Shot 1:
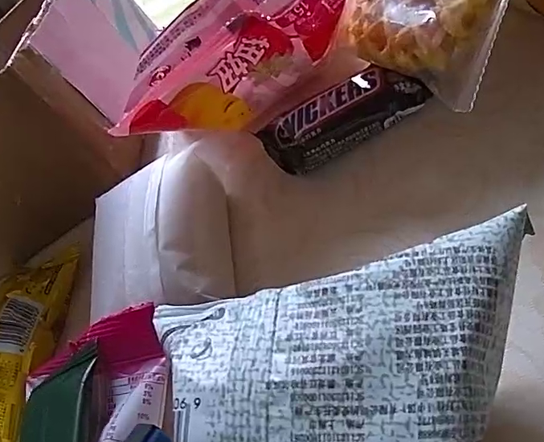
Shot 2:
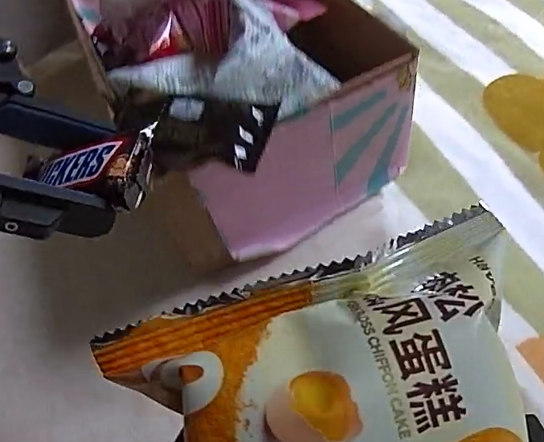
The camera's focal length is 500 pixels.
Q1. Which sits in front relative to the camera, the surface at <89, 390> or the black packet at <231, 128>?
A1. black packet at <231, 128>

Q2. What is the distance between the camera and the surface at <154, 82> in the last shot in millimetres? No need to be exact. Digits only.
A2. 276

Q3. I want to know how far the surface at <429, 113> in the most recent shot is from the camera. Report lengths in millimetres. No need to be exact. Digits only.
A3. 604

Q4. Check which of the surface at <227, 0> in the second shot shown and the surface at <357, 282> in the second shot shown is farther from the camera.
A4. surface at <227, 0> in the second shot shown

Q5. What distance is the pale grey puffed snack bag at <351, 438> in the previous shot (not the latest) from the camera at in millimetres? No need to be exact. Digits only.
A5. 87

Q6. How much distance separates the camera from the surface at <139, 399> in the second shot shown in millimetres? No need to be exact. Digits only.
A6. 295

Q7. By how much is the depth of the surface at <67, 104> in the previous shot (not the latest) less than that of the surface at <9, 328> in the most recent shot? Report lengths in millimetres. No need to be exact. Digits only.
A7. 109

